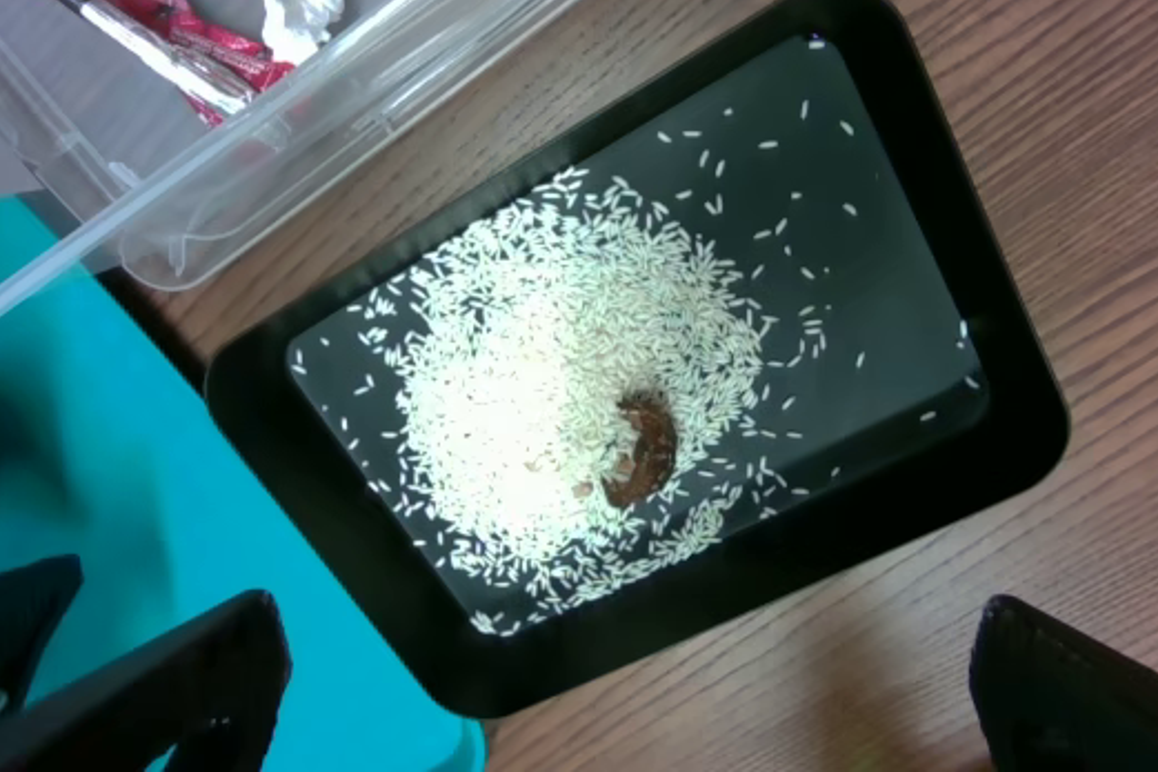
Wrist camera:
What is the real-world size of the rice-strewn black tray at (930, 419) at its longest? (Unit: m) 0.274
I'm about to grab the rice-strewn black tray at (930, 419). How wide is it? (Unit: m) 0.194
